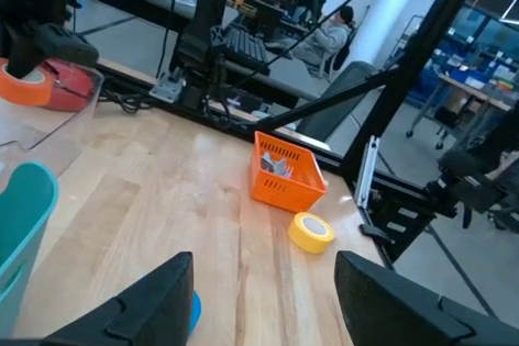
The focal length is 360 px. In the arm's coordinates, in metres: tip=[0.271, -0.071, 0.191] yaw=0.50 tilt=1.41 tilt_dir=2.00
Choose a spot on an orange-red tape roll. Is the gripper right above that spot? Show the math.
Orange-red tape roll: pixel (25, 92)
Going straight down, the gripper lands: below the picture
Offset right in the picture ≈ -0.212 m
Offset up in the picture ≈ 0.314 m
Picture right, in the arm's axes = (cos(yaw), sin(yaw)) = (cos(0.50), sin(0.50)) = (0.878, 0.479)
Picture up, in the arm's axes = (-sin(yaw), cos(yaw)) = (-0.479, 0.878)
Move = offset right × picture right + offset up × picture up = -0.212 × (0.878, 0.479) + 0.314 × (-0.479, 0.878) = (-0.337, 0.174) m
New position = tip + move = (0.271, -0.071) + (-0.337, 0.174) = (-0.066, 0.103) m
Distance to move = √((-0.337)² + 0.174²) = 0.379 m
Lined up (within 0.02 m)? 0.379 ≥ 0.02, so no
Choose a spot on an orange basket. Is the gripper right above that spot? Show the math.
Orange basket: pixel (291, 193)
Going straight down, the gripper lands: below the picture
Offset right in the picture ≈ 0.143 m
Offset up in the picture ≈ 0.379 m
Picture right, in the arm's axes = (cos(yaw), sin(yaw)) = (cos(0.50), sin(0.50)) = (0.878, 0.479)
Picture up, in the arm's axes = (-sin(yaw), cos(yaw)) = (-0.479, 0.878)
Move = offset right × picture right + offset up × picture up = 0.143 × (0.878, 0.479) + 0.379 × (-0.479, 0.878) = (-0.056, 0.401) m
New position = tip + move = (0.271, -0.071) + (-0.056, 0.401) = (0.215, 0.330) m
Distance to move = √((-0.056)² + 0.401²) = 0.405 m
Lined up (within 0.02 m)? 0.405 ≥ 0.02, so no
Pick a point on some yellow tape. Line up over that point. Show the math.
Yellow tape: pixel (311, 234)
Going straight down, the gripper lands: below the picture
Offset right in the picture ≈ 0.167 m
Offset up in the picture ≈ 0.303 m
Picture right, in the arm's axes = (cos(yaw), sin(yaw)) = (cos(0.50), sin(0.50)) = (0.878, 0.479)
Picture up, in the arm's axes = (-sin(yaw), cos(yaw)) = (-0.479, 0.878)
Move = offset right × picture right + offset up × picture up = 0.167 × (0.878, 0.479) + 0.303 × (-0.479, 0.878) = (0.001, 0.346) m
New position = tip + move = (0.271, -0.071) + (0.001, 0.346) = (0.272, 0.275) m
Distance to move = √(0.001² + 0.346²) = 0.346 m
Lined up to begin with (within 0.02 m)? 0.346 ≥ 0.02, so no
